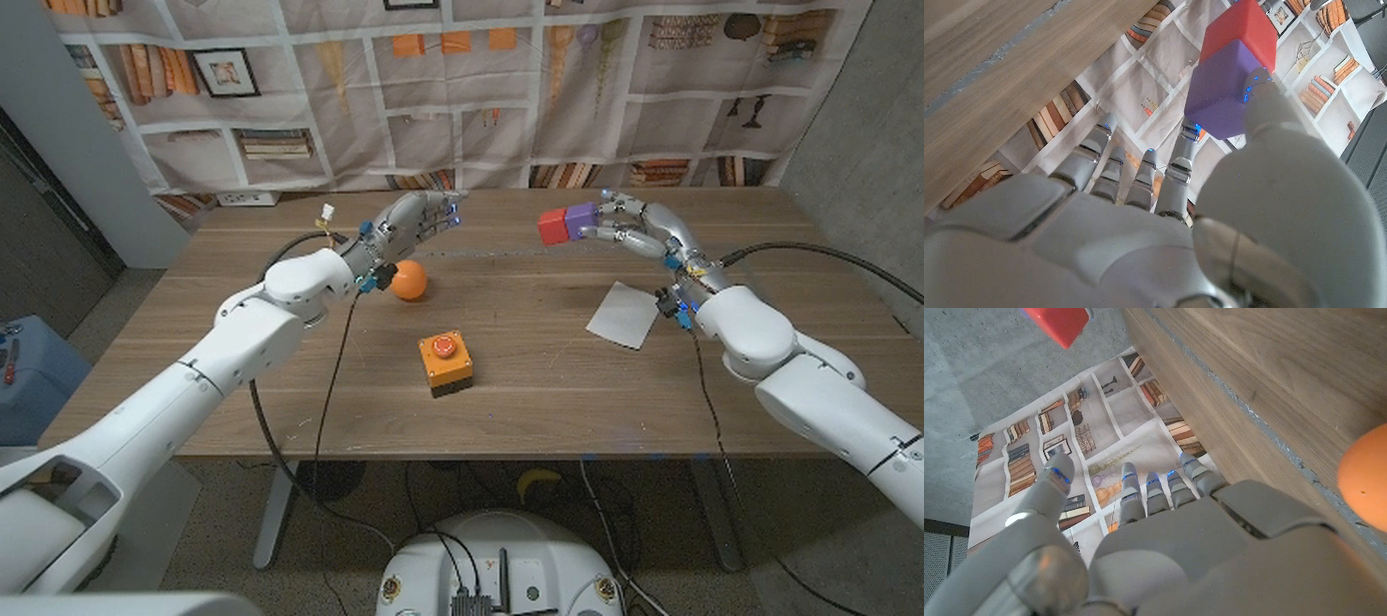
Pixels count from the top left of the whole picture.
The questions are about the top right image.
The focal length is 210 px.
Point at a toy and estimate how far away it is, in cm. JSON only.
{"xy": [1232, 69], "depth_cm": 12.3}
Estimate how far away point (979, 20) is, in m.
0.22
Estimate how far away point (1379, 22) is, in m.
1.45
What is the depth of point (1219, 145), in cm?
65.5
